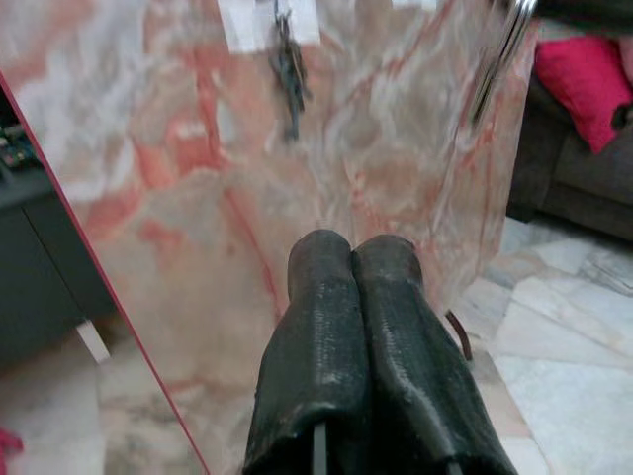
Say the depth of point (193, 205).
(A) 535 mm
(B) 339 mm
(B) 339 mm

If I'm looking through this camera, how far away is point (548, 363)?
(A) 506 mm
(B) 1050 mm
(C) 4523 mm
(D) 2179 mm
(B) 1050 mm

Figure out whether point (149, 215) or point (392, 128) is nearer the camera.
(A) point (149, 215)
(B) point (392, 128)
(A) point (149, 215)

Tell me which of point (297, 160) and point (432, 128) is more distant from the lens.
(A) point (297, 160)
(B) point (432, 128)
(B) point (432, 128)

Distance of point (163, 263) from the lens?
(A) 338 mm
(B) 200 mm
(A) 338 mm

